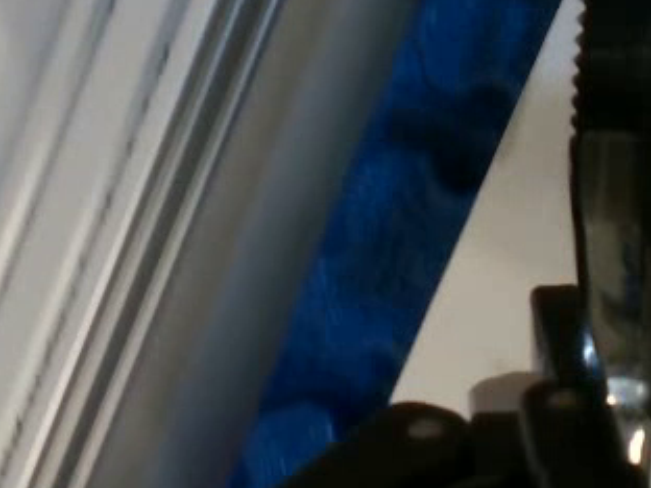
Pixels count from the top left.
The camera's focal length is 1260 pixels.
depth of the point at (443, 130)
Reply in plain English.
Answer:
It's roughly 0.621 m from the lens.
is the point at (99, 209) further away than 0.4 m from cam
Answer:
Yes.
What's the depth to the point at (297, 157)? Reply in plain English.
Answer:
About 0.649 m.
For this image, determine the depth of the point at (130, 391). Reply in plain English.
Answer:
It's roughly 0.534 m from the lens.
Which is further off, the point at (460, 74) or the point at (55, 320)? Reply in plain English.
Answer:
It would be the point at (460, 74).
please estimate depth for the point at (94, 222)
Reply in plain English.
Answer:
I'd say 0.492 m.
